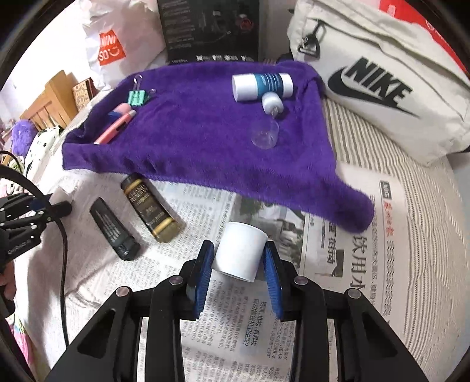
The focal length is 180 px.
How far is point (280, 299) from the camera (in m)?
0.066
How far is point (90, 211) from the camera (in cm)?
14.1
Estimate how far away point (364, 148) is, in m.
0.179
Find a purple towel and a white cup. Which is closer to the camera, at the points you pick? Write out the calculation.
Purple towel: at (191, 134), depth ≈ 18.6 cm
White cup: at (240, 248), depth ≈ 10.0 cm
Depths: 10.0 < 18.6
Closer: white cup
